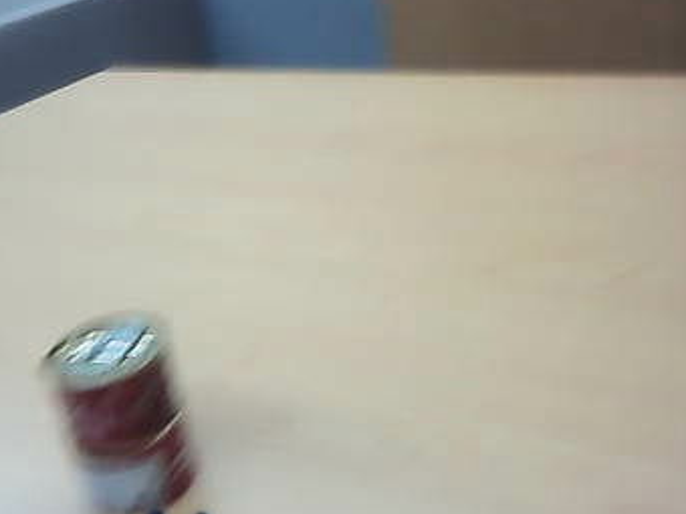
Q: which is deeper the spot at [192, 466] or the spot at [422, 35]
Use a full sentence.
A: In this photo, of the spot at [192, 466] and the spot at [422, 35], the more distant one is the spot at [422, 35].
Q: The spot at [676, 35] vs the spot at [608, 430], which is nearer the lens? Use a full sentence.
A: Between the spot at [676, 35] and the spot at [608, 430], the one closer to the camera is the spot at [608, 430].
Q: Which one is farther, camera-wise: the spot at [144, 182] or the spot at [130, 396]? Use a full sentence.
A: Between the spot at [130, 396] and the spot at [144, 182], the one that lies farther from the camera is the spot at [144, 182].
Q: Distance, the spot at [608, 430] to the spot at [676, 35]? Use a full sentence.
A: The Euclidean distance from the spot at [608, 430] to the spot at [676, 35] measures 123.7 cm.
